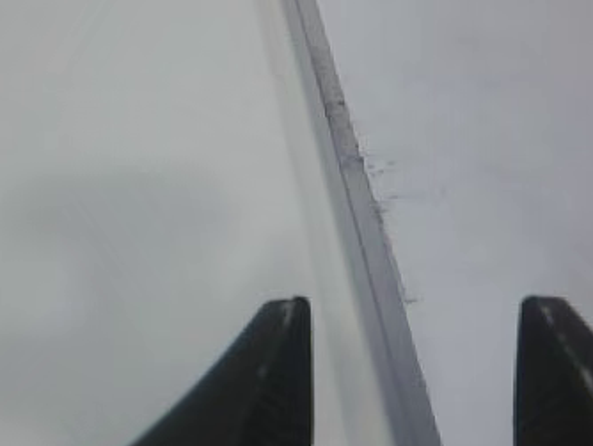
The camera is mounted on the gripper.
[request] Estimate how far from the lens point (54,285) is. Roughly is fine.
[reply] 40 centimetres.
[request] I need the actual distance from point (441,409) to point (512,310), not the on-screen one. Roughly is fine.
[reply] 5 centimetres
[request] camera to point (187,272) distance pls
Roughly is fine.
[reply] Approximately 39 centimetres.
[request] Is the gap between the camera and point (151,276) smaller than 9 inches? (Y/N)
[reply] N
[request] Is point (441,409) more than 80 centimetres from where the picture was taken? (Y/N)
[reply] N
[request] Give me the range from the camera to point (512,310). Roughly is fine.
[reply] Around 36 centimetres.
